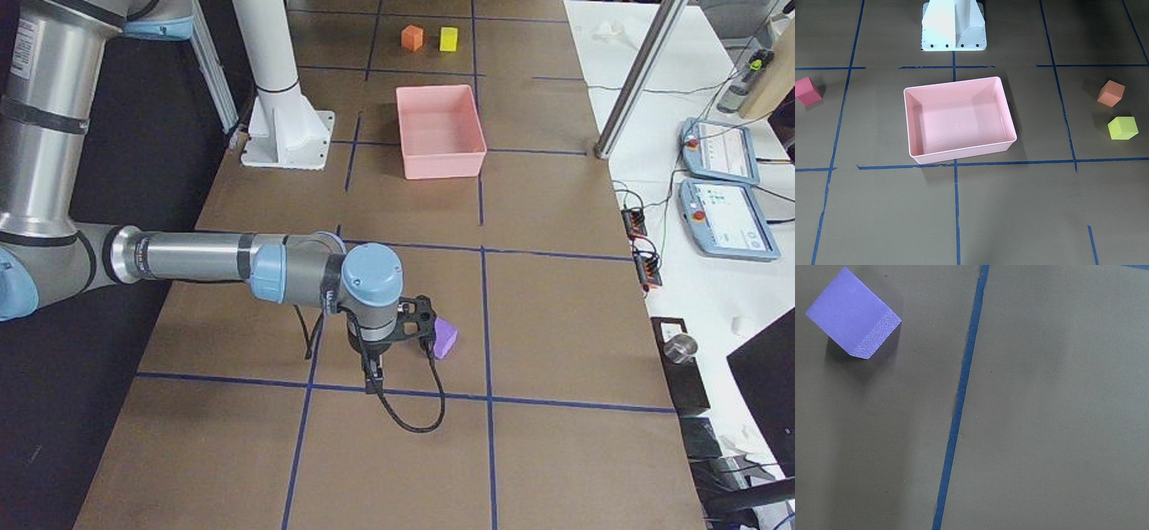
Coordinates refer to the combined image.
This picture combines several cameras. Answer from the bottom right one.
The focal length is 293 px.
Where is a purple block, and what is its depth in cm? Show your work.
Position in the image: (852, 309)
Endpoints: (832, 339), (874, 293)
Size in the image = sqrt((874 - 832)^2 + (339 - 293)^2) = 62 px
True size: about 6.0 cm
Distance = focal length * true size / size in the image = 293 * 6.0 / 62 = 28.4 cm
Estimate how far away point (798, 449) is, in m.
0.352
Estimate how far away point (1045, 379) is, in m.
0.337
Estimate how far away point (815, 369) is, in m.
0.345
